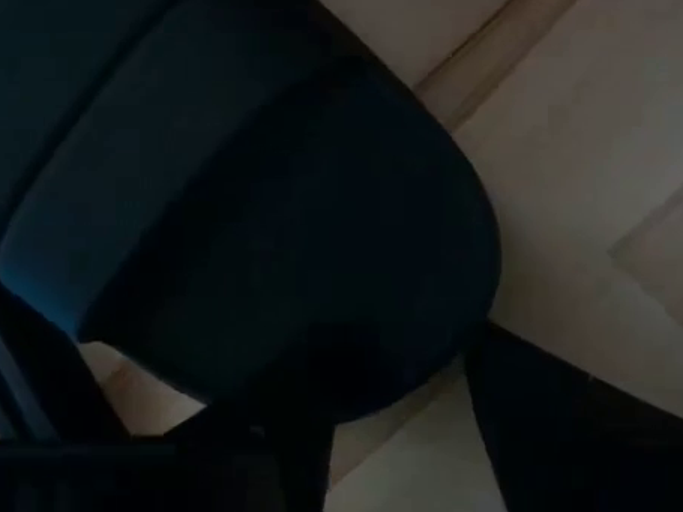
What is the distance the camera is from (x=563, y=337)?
0.100m

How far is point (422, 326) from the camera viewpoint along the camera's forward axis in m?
0.107

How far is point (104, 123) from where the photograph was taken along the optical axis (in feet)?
0.333

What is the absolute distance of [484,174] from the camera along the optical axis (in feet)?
0.353

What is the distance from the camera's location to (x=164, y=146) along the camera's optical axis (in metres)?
0.101

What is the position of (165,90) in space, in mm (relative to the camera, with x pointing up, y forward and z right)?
(33, 99, -35)

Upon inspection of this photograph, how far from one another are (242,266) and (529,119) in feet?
0.234

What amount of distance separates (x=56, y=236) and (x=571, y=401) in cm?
10.4

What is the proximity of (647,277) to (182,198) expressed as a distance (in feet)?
0.317

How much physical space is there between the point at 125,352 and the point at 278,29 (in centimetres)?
8.1

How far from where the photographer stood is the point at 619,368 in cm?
9.6

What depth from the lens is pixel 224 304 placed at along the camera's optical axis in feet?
0.368

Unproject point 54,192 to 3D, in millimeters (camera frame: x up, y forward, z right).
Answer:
(13, 105, -61)

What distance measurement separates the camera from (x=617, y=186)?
9.8 centimetres

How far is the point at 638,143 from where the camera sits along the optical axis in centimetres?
9.7

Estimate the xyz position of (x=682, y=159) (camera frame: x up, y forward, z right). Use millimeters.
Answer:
(19, 94, 68)

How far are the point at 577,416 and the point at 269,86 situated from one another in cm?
8.1
